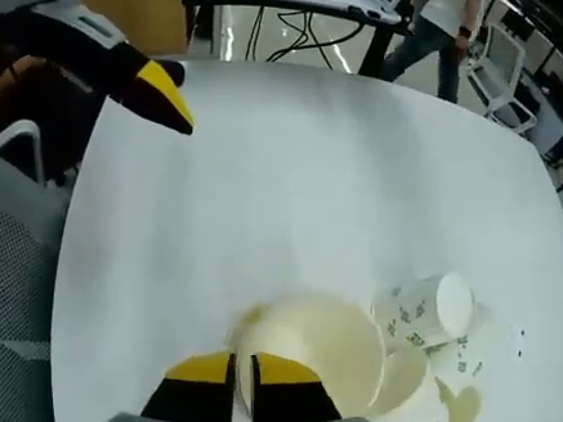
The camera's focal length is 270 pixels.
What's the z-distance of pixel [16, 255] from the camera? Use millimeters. 155 millimeters
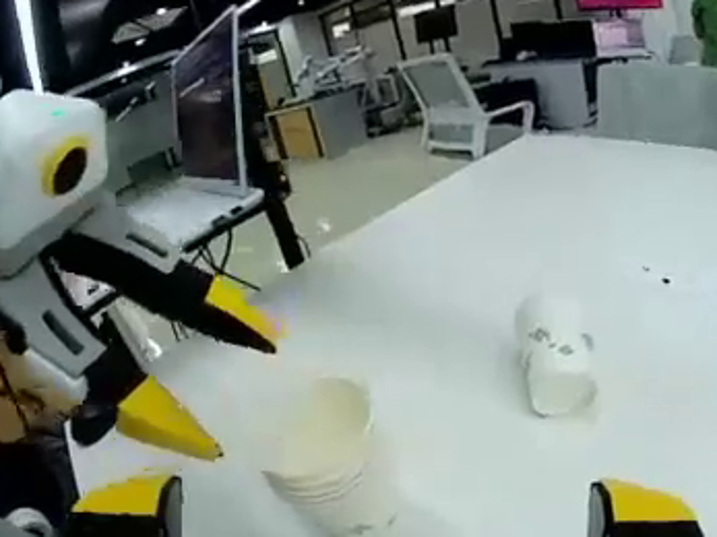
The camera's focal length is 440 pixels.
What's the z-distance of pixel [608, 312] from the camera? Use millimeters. 390 millimeters
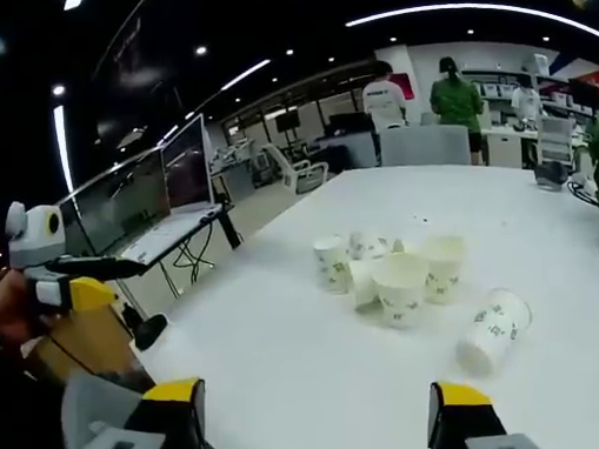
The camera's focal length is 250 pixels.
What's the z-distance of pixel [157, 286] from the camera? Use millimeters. 2301 millimeters
